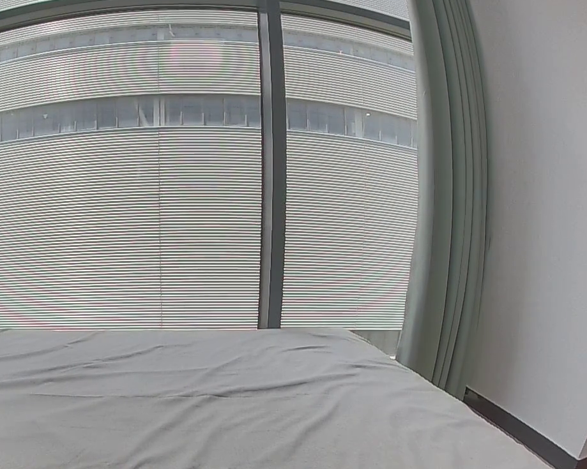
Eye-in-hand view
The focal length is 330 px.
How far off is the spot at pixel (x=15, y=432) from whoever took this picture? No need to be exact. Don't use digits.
Forty-one centimetres.
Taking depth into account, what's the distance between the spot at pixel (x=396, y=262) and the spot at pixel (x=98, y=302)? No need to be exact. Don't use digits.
One hundred forty-nine centimetres.
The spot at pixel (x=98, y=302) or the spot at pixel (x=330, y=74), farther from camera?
The spot at pixel (x=330, y=74).
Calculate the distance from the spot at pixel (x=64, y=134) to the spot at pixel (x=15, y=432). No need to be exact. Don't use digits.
One hundred forty-one centimetres.
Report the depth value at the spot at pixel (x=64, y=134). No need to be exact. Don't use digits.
One hundred thirty-five centimetres.
